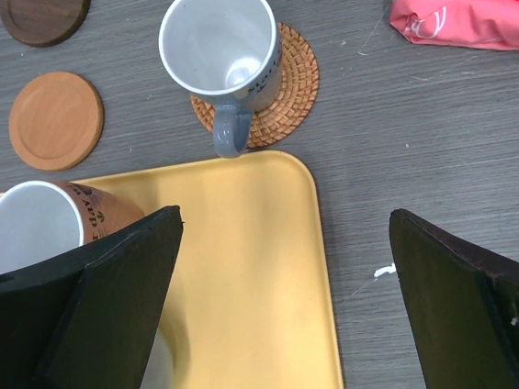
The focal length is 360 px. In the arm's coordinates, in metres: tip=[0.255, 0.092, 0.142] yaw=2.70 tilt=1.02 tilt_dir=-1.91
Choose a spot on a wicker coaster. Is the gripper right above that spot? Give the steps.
Wicker coaster: at (276, 122)
Spot straight below the gripper: (313, 219)
Gap right in the picture ≈ -0.028 m
Gap up in the picture ≈ 0.075 m
Picture right, in the arm's axes = (cos(yaw), sin(yaw)) = (cos(2.70), sin(2.70)) = (-0.904, 0.427)
Picture up, in the arm's axes = (-sin(yaw), cos(yaw)) = (-0.427, -0.904)
Move = gap right × picture right + gap up × picture up = -0.028 × (-0.904, 0.427) + 0.075 × (-0.427, -0.904) = (-0.007, -0.080) m
New position = tip + move = (0.255, 0.092) + (-0.007, -0.080) = (0.248, 0.012) m
Length of the move = √((-0.007)² + (-0.080)²) = 0.080 m
Lined up (within 0.02 m)? 0.080 ≥ 0.02, so no
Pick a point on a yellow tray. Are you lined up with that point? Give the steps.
Yellow tray: at (248, 322)
Spot straight below the gripper: (313, 219)
Gap right in the picture ≈ -0.051 m
Gap up in the picture ≈ -0.078 m
Picture right, in the arm's axes = (cos(yaw), sin(yaw)) = (cos(2.70), sin(2.70)) = (-0.904, 0.427)
Picture up, in the arm's axes = (-sin(yaw), cos(yaw)) = (-0.427, -0.904)
Move = gap right × picture right + gap up × picture up = -0.051 × (-0.904, 0.427) + (-0.078) × (-0.427, -0.904) = (0.079, 0.049) m
New position = tip + move = (0.255, 0.092) + (0.079, 0.049) = (0.334, 0.141) m
Length of the move = √(0.079² + 0.049²) = 0.093 m
Lined up (within 0.02 m)? 0.093 ≥ 0.02, so no
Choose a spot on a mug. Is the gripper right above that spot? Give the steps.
Mug: at (219, 33)
Spot straight below the gripper: (313, 219)
Gap right in the picture ≈ -0.059 m
Gap up in the picture ≈ 0.126 m
Picture right, in the arm's axes = (cos(yaw), sin(yaw)) = (cos(2.70), sin(2.70)) = (-0.904, 0.427)
Picture up, in the arm's axes = (-sin(yaw), cos(yaw)) = (-0.427, -0.904)
Move = gap right × picture right + gap up × picture up = -0.059 × (-0.904, 0.427) + 0.126 × (-0.427, -0.904) = (0.000, -0.139) m
New position = tip + move = (0.255, 0.092) + (0.000, -0.139) = (0.255, -0.047) m
Length of the move = √(0.000² + (-0.139)²) = 0.139 m
Lined up (within 0.02 m)? 0.139 ≥ 0.02, so no
